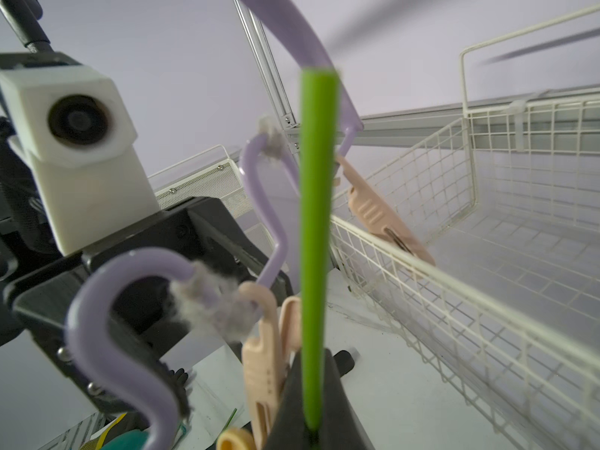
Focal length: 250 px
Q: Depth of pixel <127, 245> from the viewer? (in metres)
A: 0.132 m.
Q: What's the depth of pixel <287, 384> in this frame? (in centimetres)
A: 7.6 cm.
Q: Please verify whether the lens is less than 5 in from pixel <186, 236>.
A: No.
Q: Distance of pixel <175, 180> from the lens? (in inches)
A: 22.7 in.
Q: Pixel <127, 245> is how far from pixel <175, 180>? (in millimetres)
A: 494 mm.
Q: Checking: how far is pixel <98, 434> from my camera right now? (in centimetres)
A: 60.7 cm.
